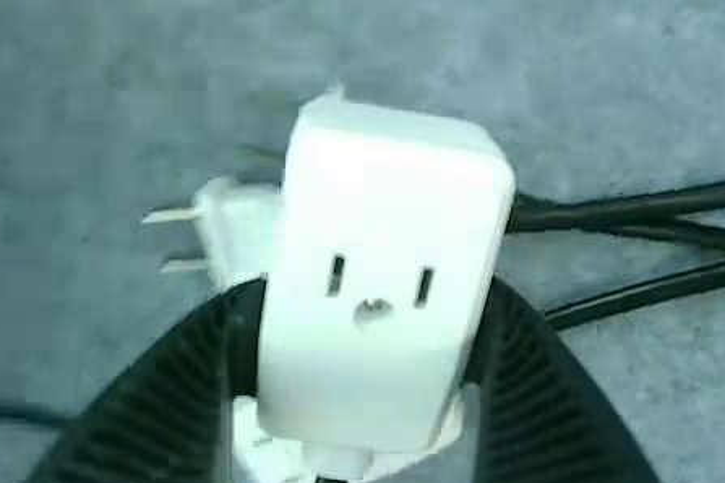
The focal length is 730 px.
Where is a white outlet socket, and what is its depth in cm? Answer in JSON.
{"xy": [383, 268], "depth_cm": 10.6}
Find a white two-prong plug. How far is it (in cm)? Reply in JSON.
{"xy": [214, 235], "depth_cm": 15.3}
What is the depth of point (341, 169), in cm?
10.1
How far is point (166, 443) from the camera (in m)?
0.089
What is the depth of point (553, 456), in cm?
8.9
